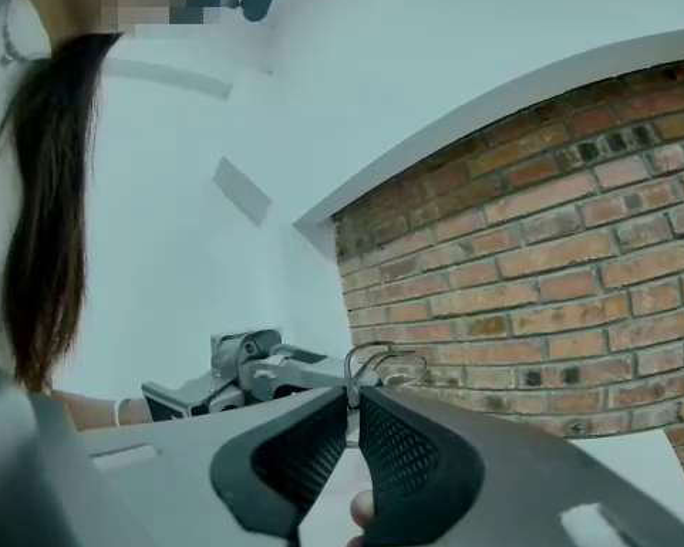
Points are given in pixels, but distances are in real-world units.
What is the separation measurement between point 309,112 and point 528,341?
83.9 centimetres

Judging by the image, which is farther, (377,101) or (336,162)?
(336,162)

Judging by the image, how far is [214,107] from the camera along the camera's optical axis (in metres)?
0.672

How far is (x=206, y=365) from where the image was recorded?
50.0 centimetres

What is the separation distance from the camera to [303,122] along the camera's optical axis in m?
0.609

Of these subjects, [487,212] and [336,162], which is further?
[336,162]

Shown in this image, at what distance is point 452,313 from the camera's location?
44.6cm

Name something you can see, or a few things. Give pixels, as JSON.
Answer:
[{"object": "glasses", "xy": [381, 363]}]

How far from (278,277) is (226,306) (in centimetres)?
17.0

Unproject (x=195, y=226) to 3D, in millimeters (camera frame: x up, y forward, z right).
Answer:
(141, 569, -433)

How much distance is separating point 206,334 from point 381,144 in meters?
0.632

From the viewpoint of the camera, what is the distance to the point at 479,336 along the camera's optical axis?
39.6 cm

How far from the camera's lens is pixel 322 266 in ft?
2.351

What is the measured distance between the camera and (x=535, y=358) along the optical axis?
306mm

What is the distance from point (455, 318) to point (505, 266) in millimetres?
160

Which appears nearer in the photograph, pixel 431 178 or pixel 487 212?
pixel 487 212

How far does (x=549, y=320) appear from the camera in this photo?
0.293m

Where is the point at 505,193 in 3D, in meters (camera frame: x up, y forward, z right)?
(0.170, 0.358, 0.334)
